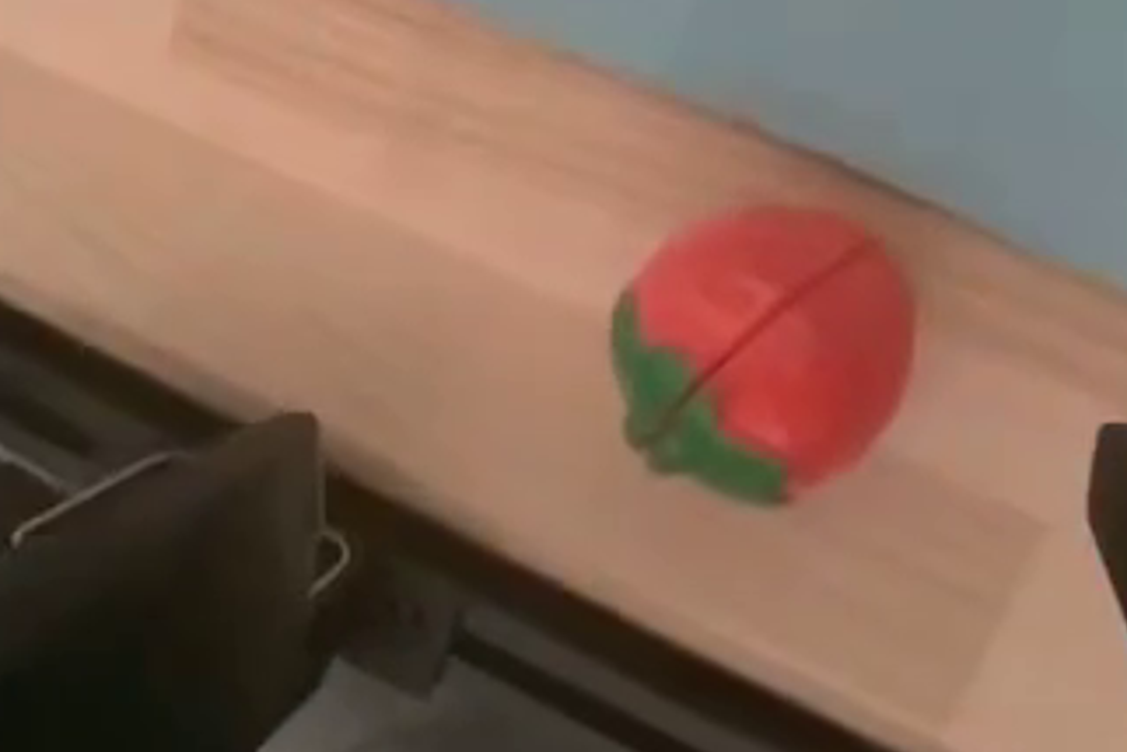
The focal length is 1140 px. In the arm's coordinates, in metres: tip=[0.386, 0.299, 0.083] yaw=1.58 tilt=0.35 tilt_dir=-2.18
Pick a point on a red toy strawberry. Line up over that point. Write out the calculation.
Red toy strawberry: at (768, 351)
Going straight down, the gripper lands at: (796, 347)
Offset right in the picture ≈ -0.004 m
Offset up in the picture ≈ -0.001 m
Picture right, in the arm's axes = (cos(yaw), sin(yaw)) = (cos(1.58), sin(1.58)) = (-0.009, 1.000)
Picture up, in the arm's axes = (-sin(yaw), cos(yaw)) = (-1.000, -0.009)
Move = offset right × picture right + offset up × picture up = -0.004 × (-0.009, 1.000) + (-0.001) × (-1.000, -0.009) = (0.001, -0.004) m
New position = tip + move = (0.386, 0.299) + (0.001, -0.004) = (0.387, 0.295) m
Length of the move = √(0.001² + (-0.004)²) = 0.004 m
Lined up to begin with (within 0.02 m)? 0.004 < 0.02, so yes
